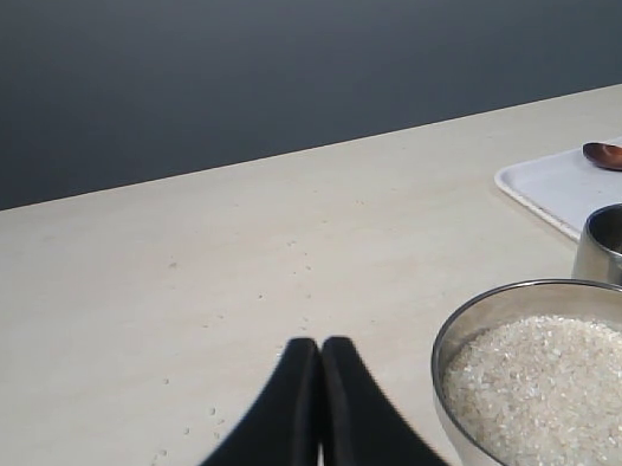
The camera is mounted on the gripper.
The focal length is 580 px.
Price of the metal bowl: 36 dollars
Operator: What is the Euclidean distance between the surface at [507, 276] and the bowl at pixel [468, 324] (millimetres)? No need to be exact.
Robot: about 161 mm
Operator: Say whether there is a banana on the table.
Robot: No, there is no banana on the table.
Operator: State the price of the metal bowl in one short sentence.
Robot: The metal bowl costs 36 dollars.
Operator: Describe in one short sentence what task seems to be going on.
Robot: The gripper seems to be set up for scooping or transferring rice between containers.
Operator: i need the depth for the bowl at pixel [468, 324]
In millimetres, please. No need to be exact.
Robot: about 311 mm
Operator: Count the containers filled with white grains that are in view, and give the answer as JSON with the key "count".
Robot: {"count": 1}
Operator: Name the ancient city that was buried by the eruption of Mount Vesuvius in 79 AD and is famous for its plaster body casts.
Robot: Pompeii
